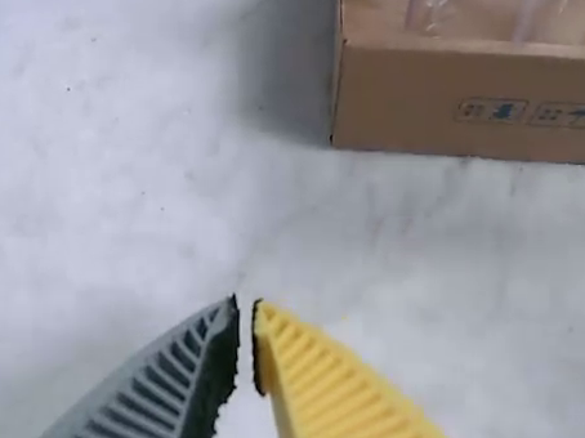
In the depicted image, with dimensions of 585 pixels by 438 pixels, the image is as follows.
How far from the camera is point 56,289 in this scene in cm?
17.4

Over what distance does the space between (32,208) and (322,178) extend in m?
0.094

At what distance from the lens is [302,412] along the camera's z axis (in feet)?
0.314

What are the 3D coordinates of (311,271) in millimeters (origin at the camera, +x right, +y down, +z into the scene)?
(6, 16, 178)

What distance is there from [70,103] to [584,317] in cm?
17.9

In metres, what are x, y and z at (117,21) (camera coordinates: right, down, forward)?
(-0.066, -0.075, 0.216)

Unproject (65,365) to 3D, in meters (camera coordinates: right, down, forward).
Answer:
(-0.064, 0.041, 0.165)

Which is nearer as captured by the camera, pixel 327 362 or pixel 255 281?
pixel 327 362

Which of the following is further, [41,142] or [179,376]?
[41,142]

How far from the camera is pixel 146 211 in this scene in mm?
185

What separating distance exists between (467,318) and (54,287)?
0.402 ft

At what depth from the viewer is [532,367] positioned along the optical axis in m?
0.167

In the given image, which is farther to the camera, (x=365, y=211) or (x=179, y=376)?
(x=365, y=211)

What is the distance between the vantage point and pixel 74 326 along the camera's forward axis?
0.169 meters

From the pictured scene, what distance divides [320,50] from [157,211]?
3.34 inches

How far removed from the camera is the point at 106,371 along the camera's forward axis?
164 millimetres

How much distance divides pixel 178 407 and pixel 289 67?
144 millimetres

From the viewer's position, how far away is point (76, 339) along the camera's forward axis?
16.8 centimetres

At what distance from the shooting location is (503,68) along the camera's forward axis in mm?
157

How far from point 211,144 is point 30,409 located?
0.096 metres

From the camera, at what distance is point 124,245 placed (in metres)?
0.180
